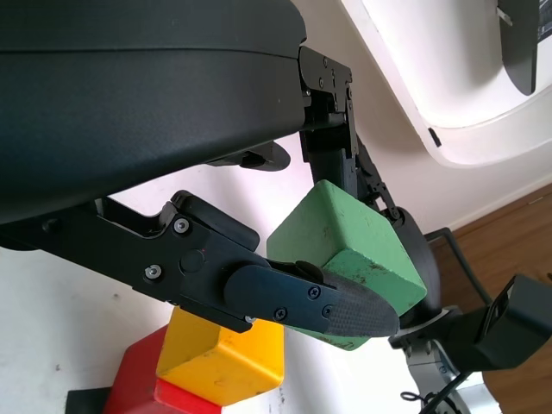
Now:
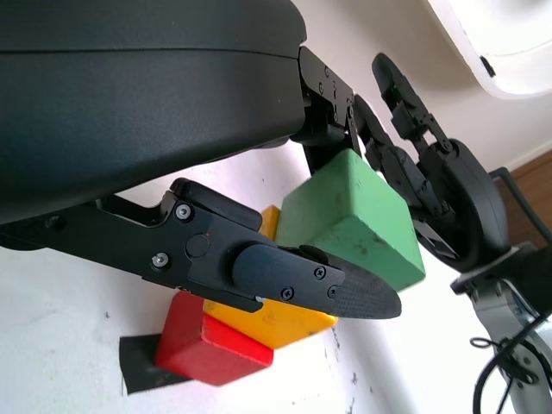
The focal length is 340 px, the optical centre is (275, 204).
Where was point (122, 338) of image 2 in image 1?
[70, 392]
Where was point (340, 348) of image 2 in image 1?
[284, 402]
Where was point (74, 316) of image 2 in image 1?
[24, 370]
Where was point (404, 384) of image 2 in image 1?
out of view
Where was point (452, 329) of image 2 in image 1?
[391, 385]
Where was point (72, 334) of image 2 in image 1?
[19, 388]
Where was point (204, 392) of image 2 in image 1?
out of view
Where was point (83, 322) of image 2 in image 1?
[32, 375]
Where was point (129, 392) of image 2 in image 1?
out of view
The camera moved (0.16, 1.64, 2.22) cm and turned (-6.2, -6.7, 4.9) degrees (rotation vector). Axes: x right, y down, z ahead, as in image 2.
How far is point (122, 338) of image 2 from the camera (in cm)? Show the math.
Match in image 1: (70, 392)
Lens distortion: small
Without the rotation = (70, 392) rotated by (6.2, 6.7, -4.9) degrees = (143, 351)
Disparity in x = 143 - 122 = 21 px
Pixels from centre = 143 - 275 = -132 px
Depth = (focal length * move right - pixels from centre * move ahead) / disparity = (340 * 0.16 - (-132) * 2.22) / 21 = (54.4 - (-293.04)) / 21 = 347.44 / 21 = 16.5 cm
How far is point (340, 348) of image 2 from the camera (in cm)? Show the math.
Match in image 1: (284, 402)
Lens distortion: small
Without the rotation = (284, 402) rotated by (6.2, 6.7, -4.9) degrees = (337, 355)
Disparity in y = 355 - 348 = 7 px, too small to triangulate
Depth by eye ≈ 26.4 cm
